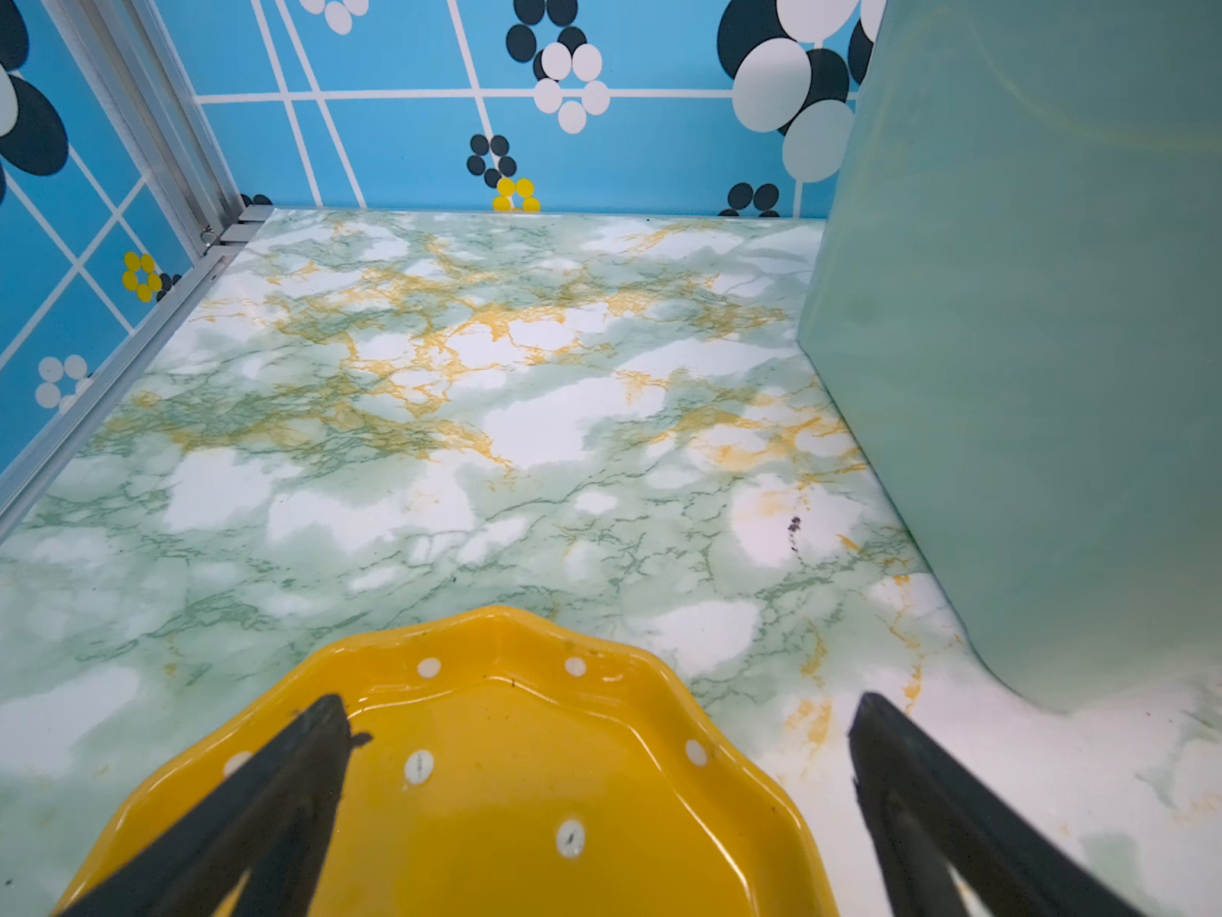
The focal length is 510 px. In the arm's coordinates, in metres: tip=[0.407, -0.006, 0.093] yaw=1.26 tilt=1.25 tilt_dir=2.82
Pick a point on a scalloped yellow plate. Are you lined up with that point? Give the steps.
Scalloped yellow plate: pixel (588, 804)
Spot straight below the gripper: (586, 811)
Gap right in the image ≈ 0.001 m
Gap up in the image ≈ 0.001 m
Image right, in the arm's axes = (cos(yaw), sin(yaw)) = (cos(1.26), sin(1.26)) = (0.306, 0.952)
Image up, in the arm's axes = (-sin(yaw), cos(yaw)) = (-0.952, 0.306)
Move = gap right × image right + gap up × image up = 0.001 × (0.306, 0.952) + 0.001 × (-0.952, 0.306) = (-0.001, 0.001) m
Target = tip + move = (0.407, -0.006) + (-0.001, 0.001) = (0.406, -0.005) m
Distance to move = √((-0.001)² + 0.001²) = 0.001 m
Lined up (within 0.02 m)? 0.001 < 0.02, so yes
